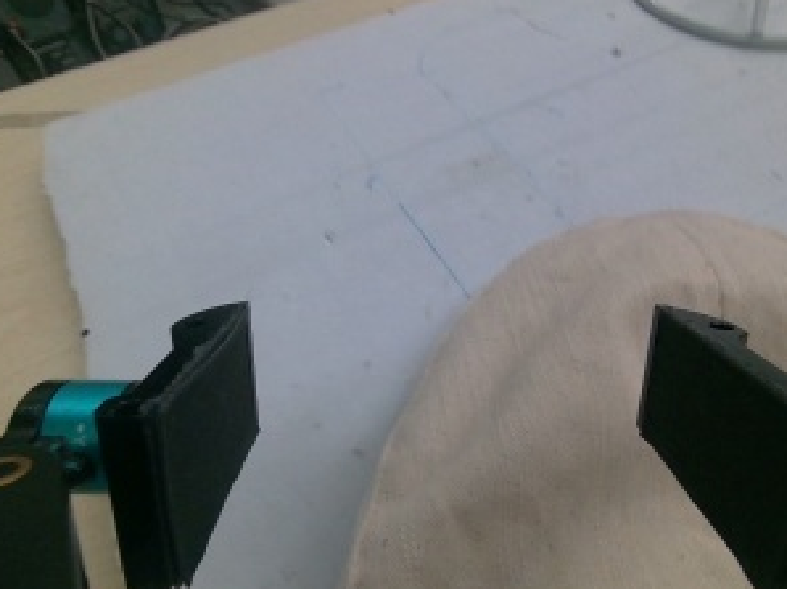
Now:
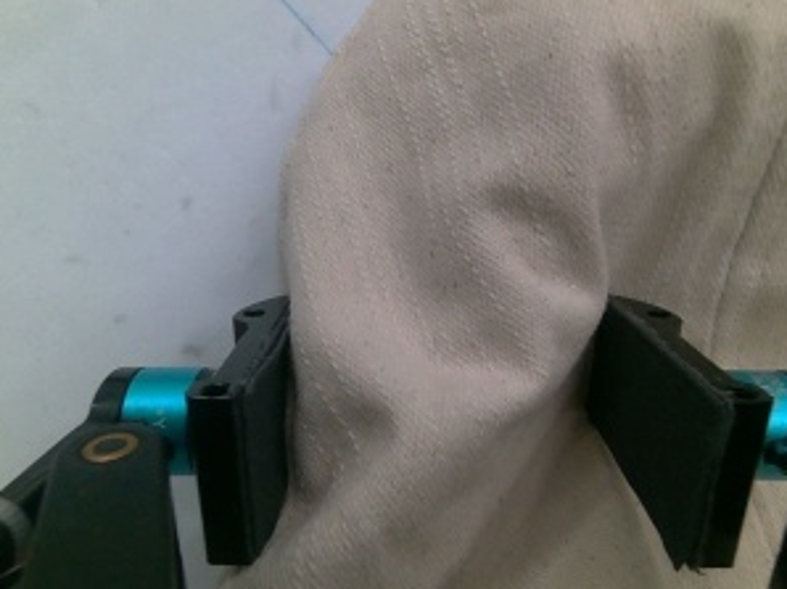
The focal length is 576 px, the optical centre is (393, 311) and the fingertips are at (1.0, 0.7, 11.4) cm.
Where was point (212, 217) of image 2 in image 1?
[381, 376]
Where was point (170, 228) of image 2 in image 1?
[355, 377]
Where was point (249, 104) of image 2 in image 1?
[412, 314]
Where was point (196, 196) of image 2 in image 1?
[373, 361]
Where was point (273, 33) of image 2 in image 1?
[433, 276]
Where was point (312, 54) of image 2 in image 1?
[455, 292]
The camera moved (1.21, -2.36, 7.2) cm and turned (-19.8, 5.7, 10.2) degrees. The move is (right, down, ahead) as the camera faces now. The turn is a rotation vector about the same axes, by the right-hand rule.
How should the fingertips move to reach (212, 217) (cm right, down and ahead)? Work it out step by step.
Match in image 1: (381, 376)
Lens distortion: small
Corrected for the turn = (381, 376) rotated by (19.8, -5.7, -10.2) degrees = (316, 181)
Shift in x = 316 − 212 = 104 px
Pixels from centre = 316 − 393 = -77 px
Depth = (focal length × move right − pixels from centre × move ahead) / shift = (576 × 1.21 − (-77) × 7.2) / 104 = (696.96 − (-554.4)) / 104 = 1251.36 / 104 = 12.0 cm
Right of the camera = (x − centre x) × depth / focal length = (212 − 393) × 12.0 / 576 = -3.8 cm
Down from the camera = (y − centre y) × depth / focal length = (217 − 311) × 12.0 / 576 = -2.0 cm
Offset = (right, down, depth) − fingertips = (-3.8, -2.0, 12.0) − (1.0, 0.7, 11.4) = (-4.8, -2.7, 0.6) cm
Between the fingers? no
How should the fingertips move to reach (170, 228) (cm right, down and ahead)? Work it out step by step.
Match in image 1: (355, 377)
Lens distortion: small
Corrected for the turn = (355, 377) rotated by (19.8, -5.7, -10.2) degrees = (290, 187)
Shift in x = 290 − 170 = 120 px
Pixels from centre = 290 − 393 = -103 px
Depth = (focal length × move right − pixels from centre × move ahead) / shift = (576 × 1.21 − (-103) × 7.2) / 120 = (696.96 − (-741.6)) / 120 = 1438.56 / 120 = 12.0 cm
Right of the camera = (x − centre x) × depth / focal length = (170 − 393) × 12.0 / 576 = -4.6 cm
Down from the camera = (y − centre y) × depth / focal length = (228 − 311) × 12.0 / 576 = -1.7 cm
Offset = (right, down, depth) − fingertips = (-4.6, -1.7, 12.0) − (1.0, 0.7, 11.4) = (-5.6, -2.4, 0.6) cm
Between the fingers? no
